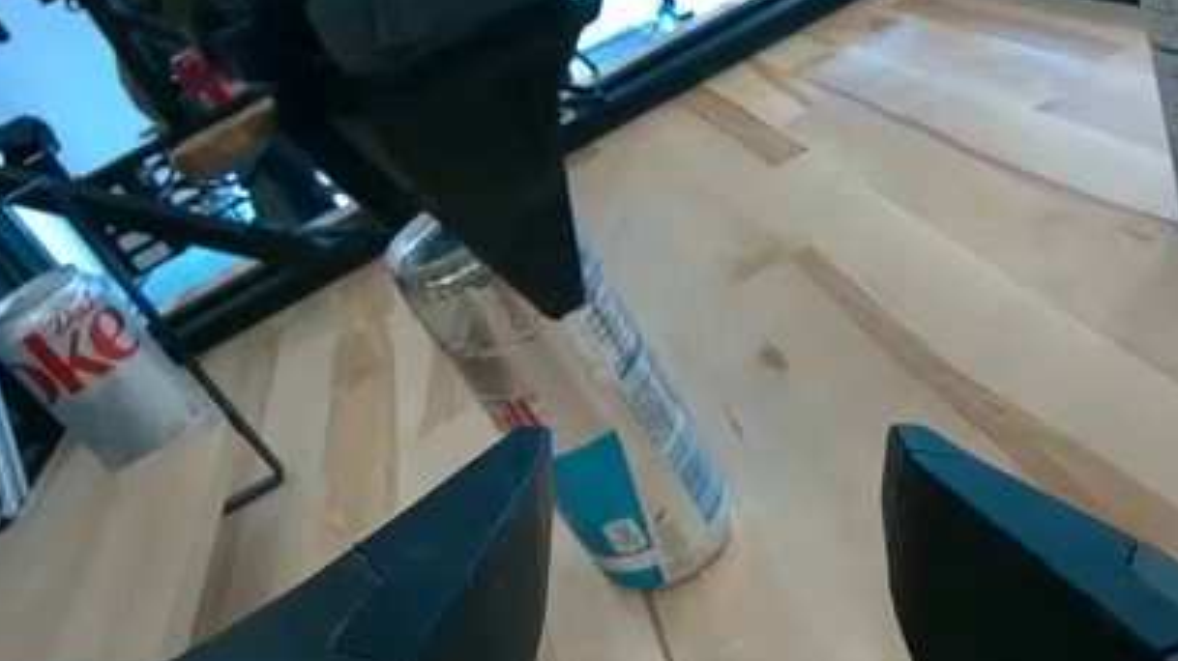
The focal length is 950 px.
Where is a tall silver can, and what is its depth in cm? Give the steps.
Location: (65, 334)
Opposite edges: (50, 410), (143, 327)
Size in pixels = sqrt((143 - 50)^2 + (410 - 327)^2) = 125 px
Actual size ≈ 6.2 cm
Distance from the camera = focal length * actual size / size in pixels = 950 * 6.2 / 125 = 47.1 cm
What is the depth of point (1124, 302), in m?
0.328
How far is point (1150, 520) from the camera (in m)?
0.255
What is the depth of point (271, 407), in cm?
57.1
